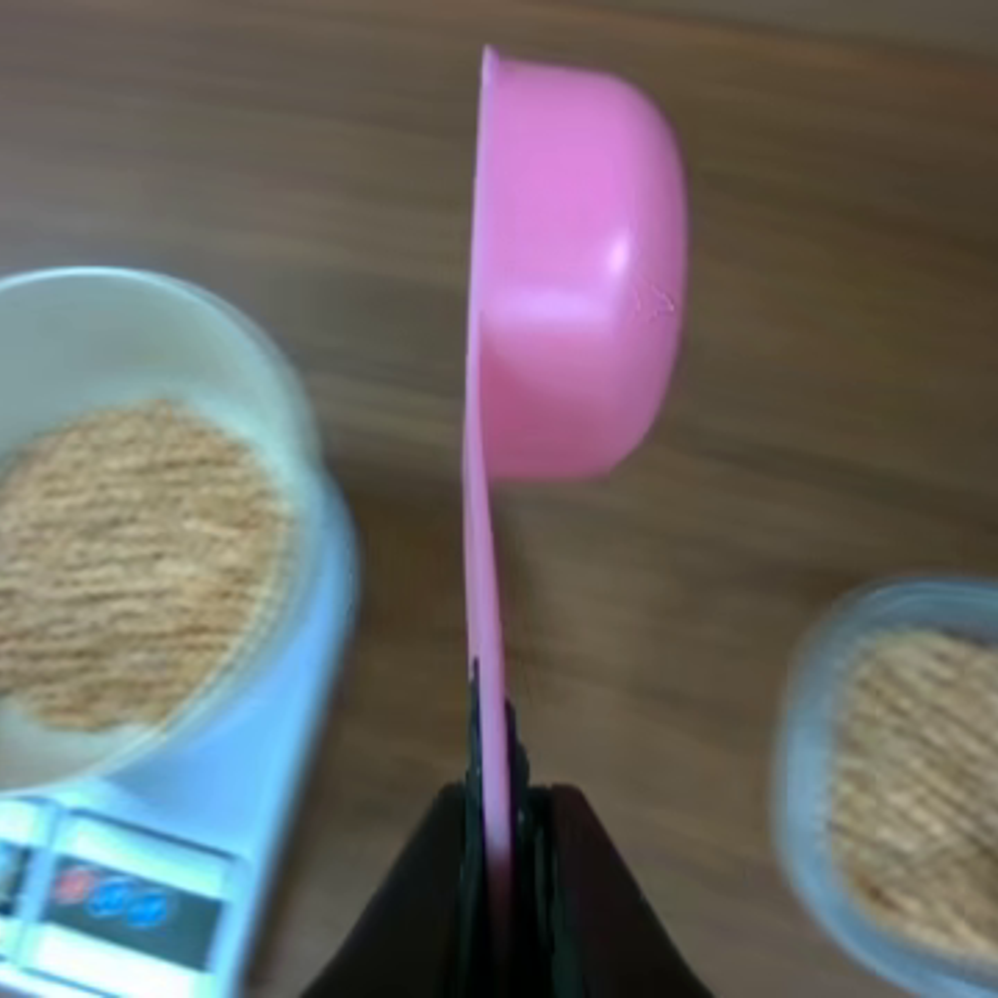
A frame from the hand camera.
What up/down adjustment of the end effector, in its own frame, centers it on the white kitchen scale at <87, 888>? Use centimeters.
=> 18.1cm down
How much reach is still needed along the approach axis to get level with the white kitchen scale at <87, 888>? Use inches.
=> approx. 6.0in
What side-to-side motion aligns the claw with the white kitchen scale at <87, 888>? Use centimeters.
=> 14.8cm to the left
